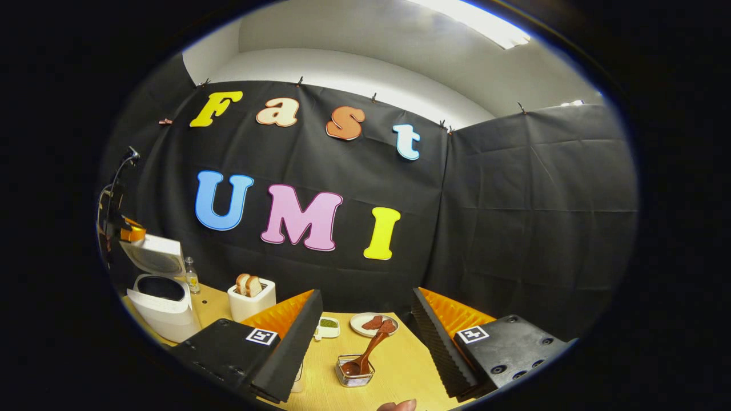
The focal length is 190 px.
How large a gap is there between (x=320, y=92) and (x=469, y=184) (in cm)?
108.4

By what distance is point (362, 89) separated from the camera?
0.994 meters

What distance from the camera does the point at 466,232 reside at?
2.893 feet

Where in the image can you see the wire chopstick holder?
[354,379]

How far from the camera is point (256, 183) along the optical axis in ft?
2.441

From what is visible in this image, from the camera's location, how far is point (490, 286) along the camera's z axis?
0.651 meters

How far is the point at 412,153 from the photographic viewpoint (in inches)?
40.04

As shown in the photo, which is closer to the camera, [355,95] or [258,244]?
[258,244]

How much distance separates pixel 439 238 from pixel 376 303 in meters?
0.550

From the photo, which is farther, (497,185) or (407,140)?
(407,140)

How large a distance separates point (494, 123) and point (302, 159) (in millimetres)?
1195

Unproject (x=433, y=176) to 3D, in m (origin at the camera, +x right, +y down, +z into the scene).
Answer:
(0.422, -0.238, 1.068)

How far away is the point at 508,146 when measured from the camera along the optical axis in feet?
2.432

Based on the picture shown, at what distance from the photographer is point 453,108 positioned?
1271 mm

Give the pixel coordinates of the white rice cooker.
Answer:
(163, 308)

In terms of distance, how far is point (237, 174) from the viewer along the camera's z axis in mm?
712

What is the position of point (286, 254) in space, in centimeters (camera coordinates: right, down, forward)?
(-36.7, 23.3, 76.7)

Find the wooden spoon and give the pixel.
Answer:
[369,349]

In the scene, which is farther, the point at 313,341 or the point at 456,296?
the point at 456,296

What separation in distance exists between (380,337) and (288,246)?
0.602 metres
